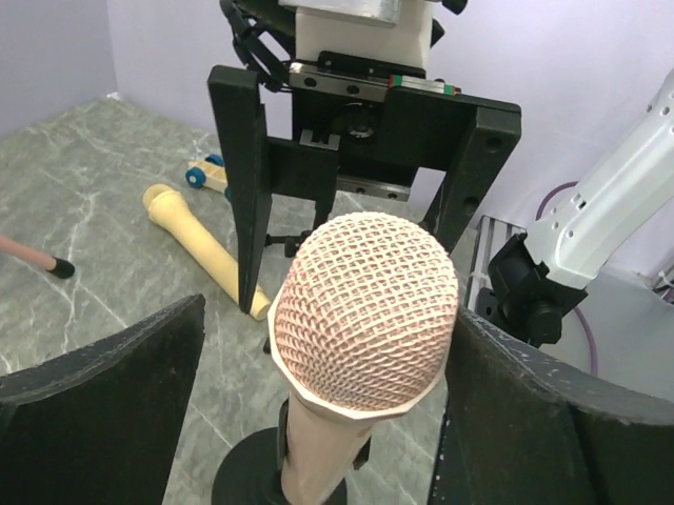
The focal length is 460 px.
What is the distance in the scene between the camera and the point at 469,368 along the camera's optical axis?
4.61 inches

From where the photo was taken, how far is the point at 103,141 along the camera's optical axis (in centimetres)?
71.1

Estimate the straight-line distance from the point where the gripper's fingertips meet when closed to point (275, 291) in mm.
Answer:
401

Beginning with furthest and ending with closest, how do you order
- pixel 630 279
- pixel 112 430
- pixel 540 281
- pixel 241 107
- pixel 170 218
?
1. pixel 630 279
2. pixel 170 218
3. pixel 540 281
4. pixel 241 107
5. pixel 112 430

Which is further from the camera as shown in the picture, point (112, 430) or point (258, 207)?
point (258, 207)

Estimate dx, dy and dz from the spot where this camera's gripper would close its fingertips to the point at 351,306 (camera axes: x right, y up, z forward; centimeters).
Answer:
(0.8, 0.6, -4.2)

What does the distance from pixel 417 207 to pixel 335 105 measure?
1.730 feet

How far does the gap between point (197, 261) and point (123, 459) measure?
1.516ft

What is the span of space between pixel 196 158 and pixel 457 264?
1.433 ft

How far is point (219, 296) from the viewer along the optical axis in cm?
52.0

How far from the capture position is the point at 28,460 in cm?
6.6

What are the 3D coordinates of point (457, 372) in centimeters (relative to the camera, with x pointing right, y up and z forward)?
(3.4, -3.4, 12.9)

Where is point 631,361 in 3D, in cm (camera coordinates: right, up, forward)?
(37.3, -13.8, 56.7)

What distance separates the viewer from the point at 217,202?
2.127 feet

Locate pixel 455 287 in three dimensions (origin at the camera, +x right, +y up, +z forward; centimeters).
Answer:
(3.1, -0.9, 11.8)

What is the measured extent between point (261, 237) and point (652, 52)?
0.583 m

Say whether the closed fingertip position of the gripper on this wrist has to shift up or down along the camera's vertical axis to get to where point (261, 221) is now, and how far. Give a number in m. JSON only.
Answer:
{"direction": "up", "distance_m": 0.035}

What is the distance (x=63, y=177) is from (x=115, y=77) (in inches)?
12.21

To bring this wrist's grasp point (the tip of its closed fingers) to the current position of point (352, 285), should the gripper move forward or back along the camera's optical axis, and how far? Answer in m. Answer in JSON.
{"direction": "back", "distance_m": 0.043}

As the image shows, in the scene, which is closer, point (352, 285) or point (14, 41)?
point (352, 285)

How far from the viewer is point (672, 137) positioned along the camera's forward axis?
1.116 feet

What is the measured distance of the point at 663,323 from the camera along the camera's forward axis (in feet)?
2.096

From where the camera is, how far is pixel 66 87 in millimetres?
750

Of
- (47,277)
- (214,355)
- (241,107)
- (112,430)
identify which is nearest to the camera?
(112,430)

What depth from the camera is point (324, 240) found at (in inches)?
4.43

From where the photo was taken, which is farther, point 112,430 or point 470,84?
point 470,84

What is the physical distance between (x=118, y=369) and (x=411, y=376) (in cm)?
6.7
